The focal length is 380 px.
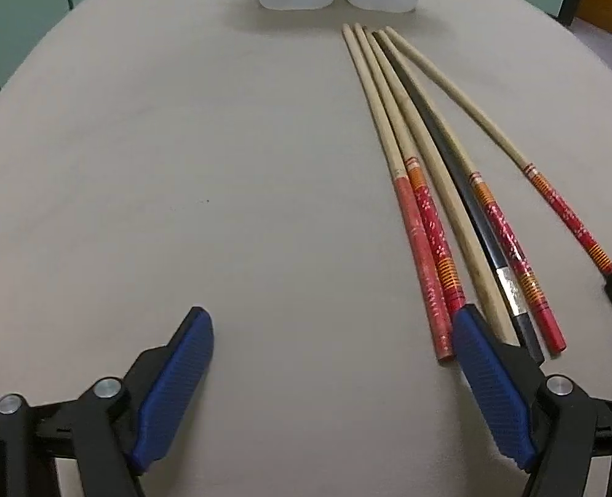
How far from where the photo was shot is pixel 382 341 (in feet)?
0.40

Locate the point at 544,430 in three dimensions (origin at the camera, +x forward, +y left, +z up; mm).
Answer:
(63, -50, -41)

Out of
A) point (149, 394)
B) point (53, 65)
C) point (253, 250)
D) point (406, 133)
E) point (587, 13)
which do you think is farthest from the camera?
point (587, 13)

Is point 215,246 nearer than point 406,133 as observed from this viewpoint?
Yes

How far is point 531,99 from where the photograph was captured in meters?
0.21

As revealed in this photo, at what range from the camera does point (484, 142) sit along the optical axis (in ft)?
0.59

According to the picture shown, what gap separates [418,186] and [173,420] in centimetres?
13.0

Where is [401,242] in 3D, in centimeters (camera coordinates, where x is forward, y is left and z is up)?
(14.4, -3.7, 0.2)

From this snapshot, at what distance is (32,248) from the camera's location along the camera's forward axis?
13.7cm

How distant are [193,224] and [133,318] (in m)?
0.04

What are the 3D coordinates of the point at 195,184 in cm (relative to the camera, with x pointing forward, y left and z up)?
(15.8, 4.8, 2.7)

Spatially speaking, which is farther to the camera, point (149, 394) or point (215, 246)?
point (215, 246)

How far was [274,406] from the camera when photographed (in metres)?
0.11

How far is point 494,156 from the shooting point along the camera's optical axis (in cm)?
17.2

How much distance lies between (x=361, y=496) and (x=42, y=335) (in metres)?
0.12

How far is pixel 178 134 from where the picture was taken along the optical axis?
0.17m

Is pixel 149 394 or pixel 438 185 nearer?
pixel 149 394

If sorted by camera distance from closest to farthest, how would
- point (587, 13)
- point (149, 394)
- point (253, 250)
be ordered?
point (149, 394)
point (253, 250)
point (587, 13)

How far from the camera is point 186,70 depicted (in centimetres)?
20.8

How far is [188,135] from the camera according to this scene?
6.88 inches

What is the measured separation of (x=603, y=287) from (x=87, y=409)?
192mm

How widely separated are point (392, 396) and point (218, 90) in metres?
0.18

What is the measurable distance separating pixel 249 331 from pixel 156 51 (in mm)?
210
